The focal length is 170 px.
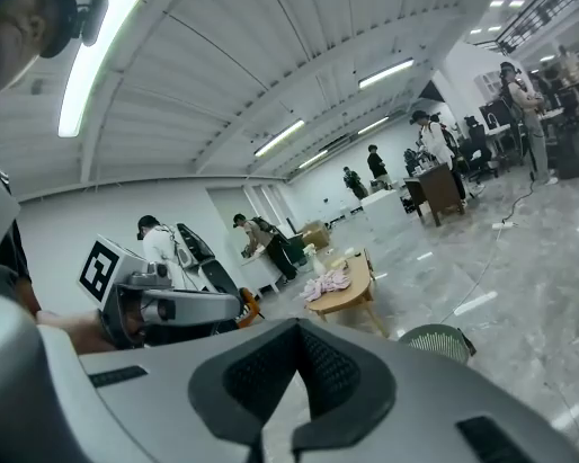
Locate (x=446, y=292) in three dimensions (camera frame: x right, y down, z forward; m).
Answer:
(1.213, 0.466, 0.979)

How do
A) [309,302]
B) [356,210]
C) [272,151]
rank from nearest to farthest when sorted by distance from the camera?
[309,302] < [272,151] < [356,210]

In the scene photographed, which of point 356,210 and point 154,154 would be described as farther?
point 356,210

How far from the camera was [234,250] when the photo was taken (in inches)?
132.80

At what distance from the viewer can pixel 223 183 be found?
3.915 m

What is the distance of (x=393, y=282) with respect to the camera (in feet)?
5.034

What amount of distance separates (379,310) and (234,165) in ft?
13.684

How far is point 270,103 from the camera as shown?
2236 mm

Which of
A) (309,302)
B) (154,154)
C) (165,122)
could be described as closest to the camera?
(309,302)

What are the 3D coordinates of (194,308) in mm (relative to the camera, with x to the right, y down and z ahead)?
(-99, 78, 156)

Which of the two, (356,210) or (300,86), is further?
(356,210)

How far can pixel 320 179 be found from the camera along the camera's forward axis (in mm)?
4812

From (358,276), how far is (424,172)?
177.3cm

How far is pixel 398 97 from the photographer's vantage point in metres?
3.915

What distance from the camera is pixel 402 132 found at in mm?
4185

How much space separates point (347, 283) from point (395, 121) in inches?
219.87

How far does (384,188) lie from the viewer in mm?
3739

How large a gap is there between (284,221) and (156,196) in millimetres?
3364

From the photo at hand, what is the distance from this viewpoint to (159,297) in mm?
145

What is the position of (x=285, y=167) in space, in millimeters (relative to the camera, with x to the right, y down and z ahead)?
(-131, -1954, 5043)

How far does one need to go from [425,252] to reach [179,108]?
347.3 cm

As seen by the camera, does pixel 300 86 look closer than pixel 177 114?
No

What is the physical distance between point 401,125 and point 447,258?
192.67 inches
